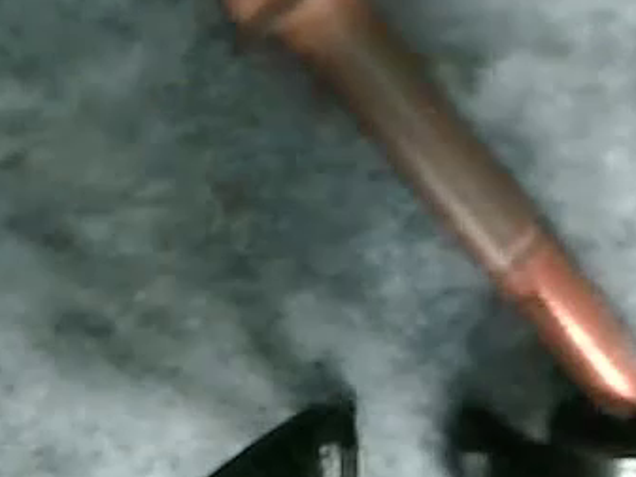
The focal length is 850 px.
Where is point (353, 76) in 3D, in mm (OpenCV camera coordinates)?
(4, -17, 90)

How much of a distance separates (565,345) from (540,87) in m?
0.031

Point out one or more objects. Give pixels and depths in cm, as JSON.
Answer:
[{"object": "sleeve", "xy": [631, 470], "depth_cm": 9.3}]

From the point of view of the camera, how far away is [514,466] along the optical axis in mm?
104

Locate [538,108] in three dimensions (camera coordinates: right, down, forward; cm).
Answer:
(2.5, -1.5, 9.5)

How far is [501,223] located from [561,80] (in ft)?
0.057

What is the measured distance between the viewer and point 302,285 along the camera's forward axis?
0.106 metres

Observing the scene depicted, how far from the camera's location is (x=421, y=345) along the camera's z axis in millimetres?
106

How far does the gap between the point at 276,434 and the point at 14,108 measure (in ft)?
0.162

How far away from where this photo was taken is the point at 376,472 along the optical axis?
0.372ft

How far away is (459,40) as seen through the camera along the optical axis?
0.093 metres

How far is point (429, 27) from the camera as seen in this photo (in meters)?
0.093

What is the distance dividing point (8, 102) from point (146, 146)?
0.015 meters

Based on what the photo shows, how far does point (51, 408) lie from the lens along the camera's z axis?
0.115 metres

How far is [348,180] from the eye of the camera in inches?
3.95
